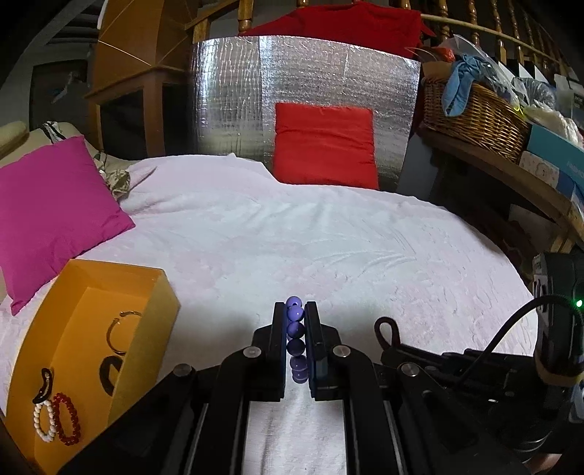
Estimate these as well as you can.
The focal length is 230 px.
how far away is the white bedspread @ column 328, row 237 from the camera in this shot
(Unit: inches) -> Roughly 16 inches.
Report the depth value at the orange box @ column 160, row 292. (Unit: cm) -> Roughly 20 centimetres.
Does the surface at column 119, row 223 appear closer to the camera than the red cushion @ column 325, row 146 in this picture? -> Yep.
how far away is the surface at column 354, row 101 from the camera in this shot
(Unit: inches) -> Roughly 30 inches.
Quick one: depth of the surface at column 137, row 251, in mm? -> Roughly 345 millimetres.
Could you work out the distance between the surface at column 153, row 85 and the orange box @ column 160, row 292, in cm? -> Roughly 83 centimetres.
